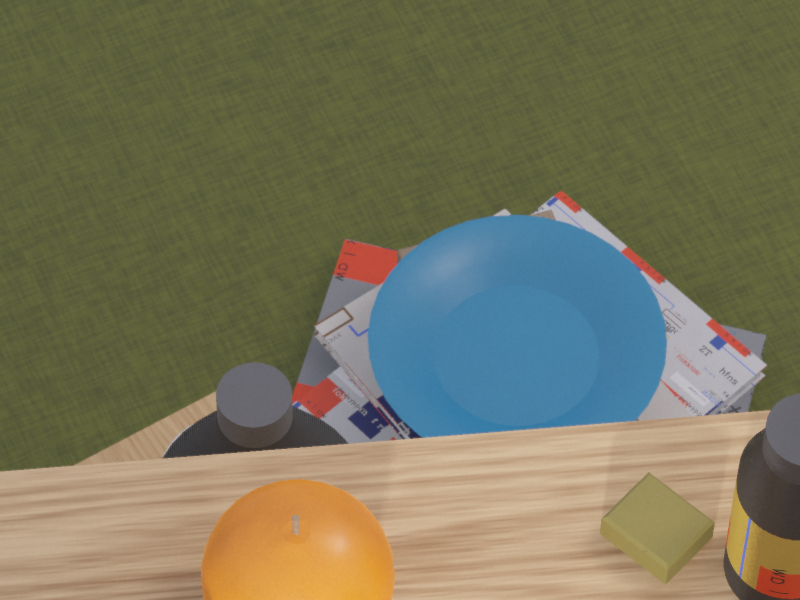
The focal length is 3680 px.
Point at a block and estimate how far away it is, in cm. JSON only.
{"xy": [657, 528], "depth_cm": 135.5}
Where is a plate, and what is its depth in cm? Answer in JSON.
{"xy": [515, 330], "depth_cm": 175.3}
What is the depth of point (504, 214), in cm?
182.8
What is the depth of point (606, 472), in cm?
138.4
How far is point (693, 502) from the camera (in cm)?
137.7
